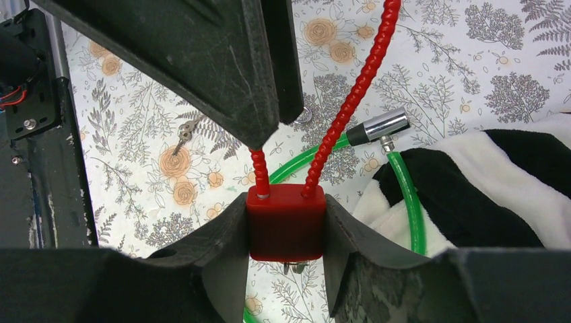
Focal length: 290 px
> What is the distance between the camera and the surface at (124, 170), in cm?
Roughly 35.2 cm from the viewpoint.
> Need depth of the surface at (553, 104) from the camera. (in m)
The surface at (553, 104) sits about 0.302 m away.
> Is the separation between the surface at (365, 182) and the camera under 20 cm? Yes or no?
No
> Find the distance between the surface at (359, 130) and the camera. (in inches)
About 11.0 in from the camera.
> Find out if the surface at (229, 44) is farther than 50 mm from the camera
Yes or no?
Yes
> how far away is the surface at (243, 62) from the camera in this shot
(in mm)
About 81 mm from the camera.
